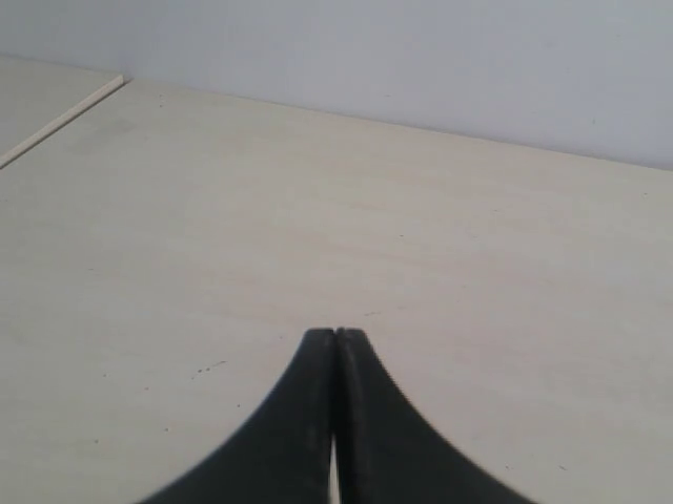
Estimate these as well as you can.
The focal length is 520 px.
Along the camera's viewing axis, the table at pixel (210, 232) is 443 millimetres out.
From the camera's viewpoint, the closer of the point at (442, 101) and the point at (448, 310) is the point at (448, 310).
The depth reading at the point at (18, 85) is 649 millimetres.
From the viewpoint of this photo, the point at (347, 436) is 86 millimetres away.
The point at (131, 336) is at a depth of 344 millimetres.
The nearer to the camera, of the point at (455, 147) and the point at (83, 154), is the point at (83, 154).
